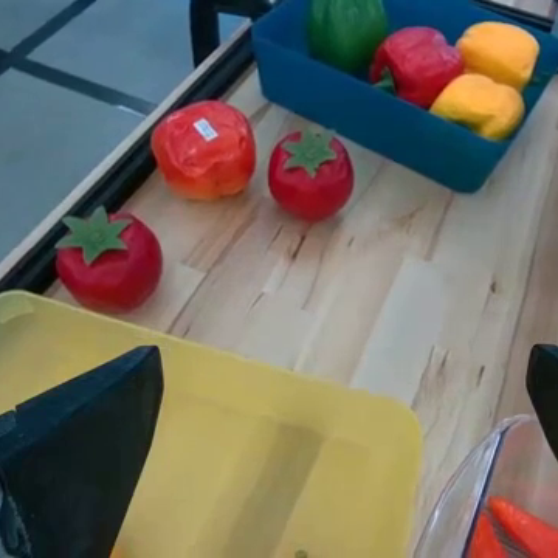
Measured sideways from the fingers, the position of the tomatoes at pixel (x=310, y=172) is 3 mm left.
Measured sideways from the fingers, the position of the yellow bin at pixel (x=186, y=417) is 83 mm left.
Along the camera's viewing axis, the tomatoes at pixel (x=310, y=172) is 365 mm out.
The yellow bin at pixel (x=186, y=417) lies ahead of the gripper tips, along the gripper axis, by 176 mm.
